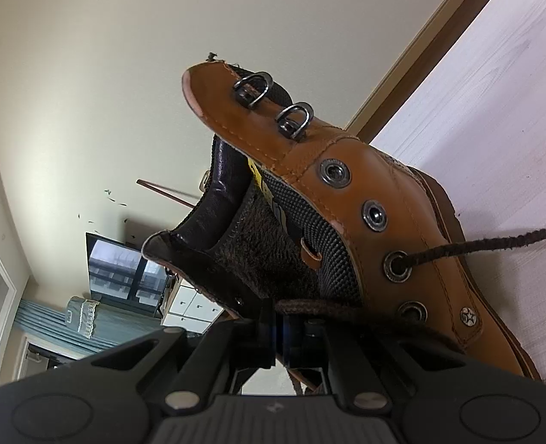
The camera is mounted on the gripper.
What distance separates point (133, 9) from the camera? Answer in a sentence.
In this image, the depth of point (133, 9) is roughly 1.21 m.
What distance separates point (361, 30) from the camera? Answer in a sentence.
In this image, the depth of point (361, 30) is roughly 1.32 m.
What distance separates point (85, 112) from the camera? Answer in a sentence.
In this image, the depth of point (85, 112) is roughly 1.65 m.
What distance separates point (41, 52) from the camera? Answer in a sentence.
In this image, the depth of point (41, 52) is roughly 1.30 m.
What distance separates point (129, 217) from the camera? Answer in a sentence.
In this image, the depth of point (129, 217) is roughly 2.34 m.
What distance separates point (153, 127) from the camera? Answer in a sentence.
In this image, the depth of point (153, 127) is roughly 1.76 m.
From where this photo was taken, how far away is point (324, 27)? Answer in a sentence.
The camera sees point (324, 27) at a depth of 1.32 m.
